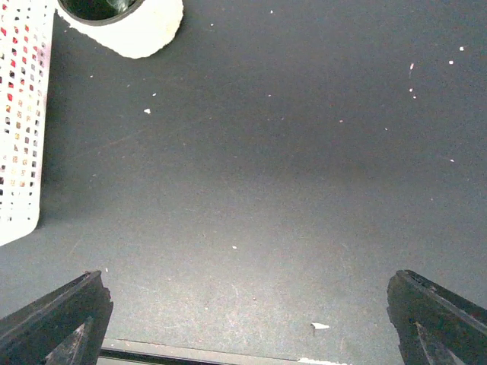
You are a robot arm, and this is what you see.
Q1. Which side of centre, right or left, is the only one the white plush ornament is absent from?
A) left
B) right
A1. B)

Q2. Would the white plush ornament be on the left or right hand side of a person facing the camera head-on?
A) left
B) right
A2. B)

